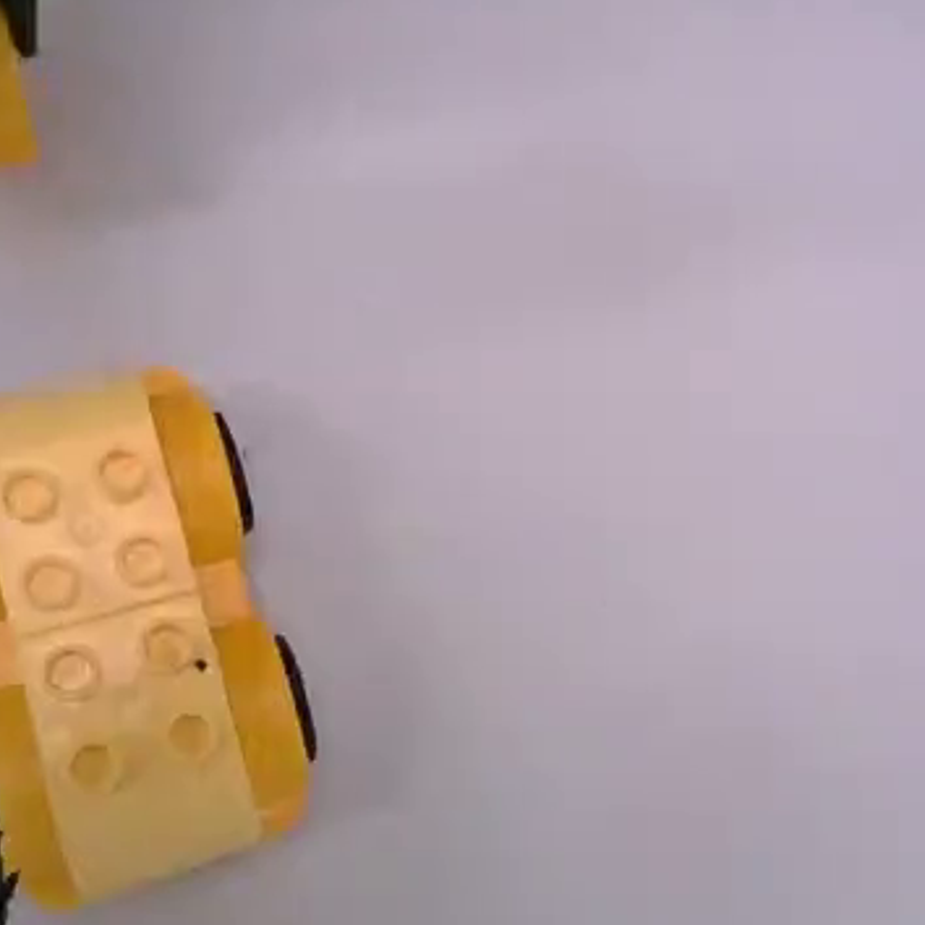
Counting everything to the gripper's left as seen by the camera, is the yellow car @ (x=77, y=518) one of the things counted?
Answer: yes
If you swept your gaze across the photo from one side edge to the other, which edge, right or left, should you start from to reach the yellow car @ (x=77, y=518) as early as possible?
Answer: left
